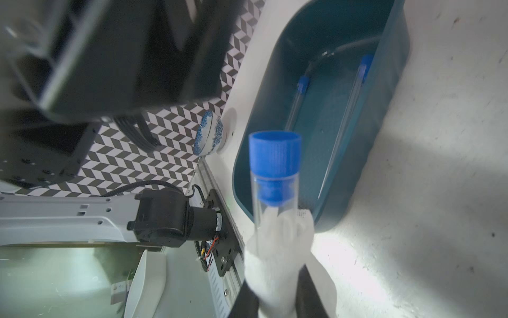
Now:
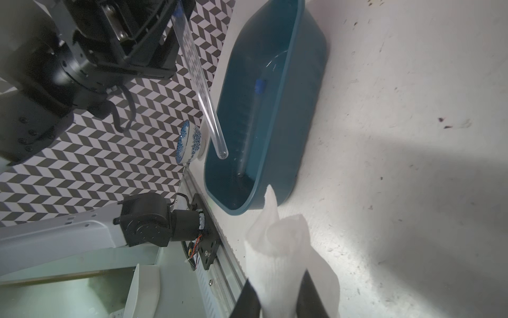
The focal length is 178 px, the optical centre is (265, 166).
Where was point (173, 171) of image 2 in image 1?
[188, 159]
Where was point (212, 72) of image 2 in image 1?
[238, 60]
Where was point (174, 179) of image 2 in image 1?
[188, 168]
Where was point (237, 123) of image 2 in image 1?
[274, 124]
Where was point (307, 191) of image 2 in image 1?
[365, 223]
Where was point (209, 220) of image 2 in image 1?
[227, 222]
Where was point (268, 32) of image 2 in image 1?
[327, 21]
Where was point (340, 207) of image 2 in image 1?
[416, 255]
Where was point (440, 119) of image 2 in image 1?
out of view
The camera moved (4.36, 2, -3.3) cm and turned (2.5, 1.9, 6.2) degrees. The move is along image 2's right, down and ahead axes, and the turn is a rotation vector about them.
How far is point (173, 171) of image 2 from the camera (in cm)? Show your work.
Match in image 1: (188, 159)
Lens distortion: small
Corrected for the turn = (188, 159) rotated by (-2.5, -1.9, -6.2) degrees = (181, 176)
Shift in x = 181 − 173 = 8 px, too small to triangulate
Depth ≈ 61.1 cm
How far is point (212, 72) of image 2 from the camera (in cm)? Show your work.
Match in image 1: (238, 60)
Lens distortion: small, but non-square pixels can throw off triangulation
Depth ≈ 57.3 cm
